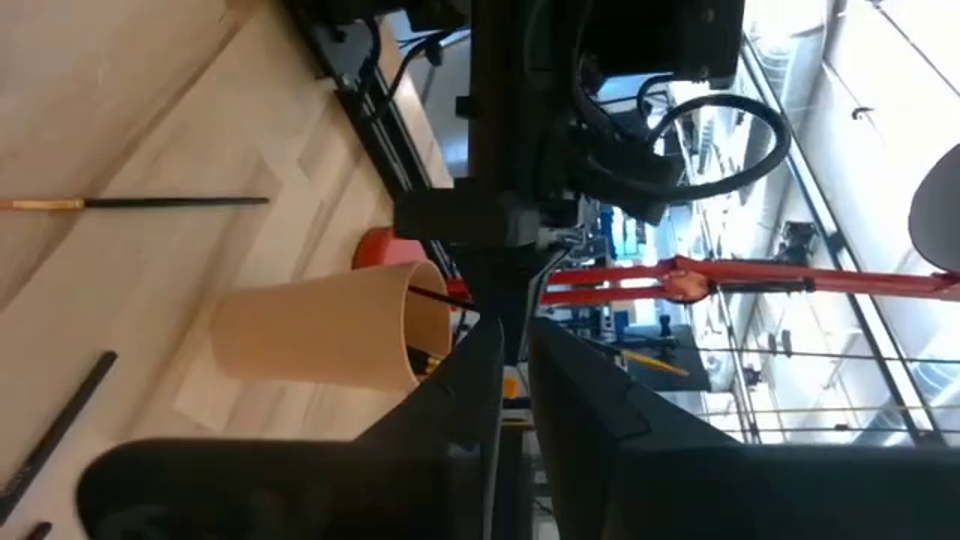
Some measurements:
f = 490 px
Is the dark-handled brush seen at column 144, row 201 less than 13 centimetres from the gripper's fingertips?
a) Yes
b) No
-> b
